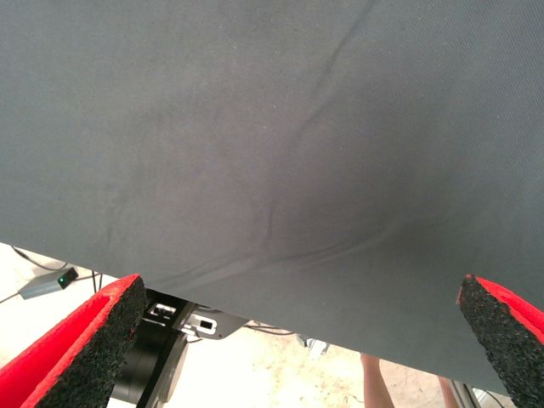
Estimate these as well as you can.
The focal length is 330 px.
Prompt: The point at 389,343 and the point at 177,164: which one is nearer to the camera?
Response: The point at 177,164.

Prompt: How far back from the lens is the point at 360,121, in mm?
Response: 203 millimetres.

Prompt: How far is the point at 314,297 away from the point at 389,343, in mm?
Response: 76 millimetres.

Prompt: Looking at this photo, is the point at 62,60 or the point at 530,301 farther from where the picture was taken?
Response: The point at 530,301.

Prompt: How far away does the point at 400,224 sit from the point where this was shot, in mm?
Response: 227 millimetres.

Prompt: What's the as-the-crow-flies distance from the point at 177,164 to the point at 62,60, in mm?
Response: 94 millimetres.

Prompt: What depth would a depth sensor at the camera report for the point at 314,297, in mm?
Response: 256 millimetres.

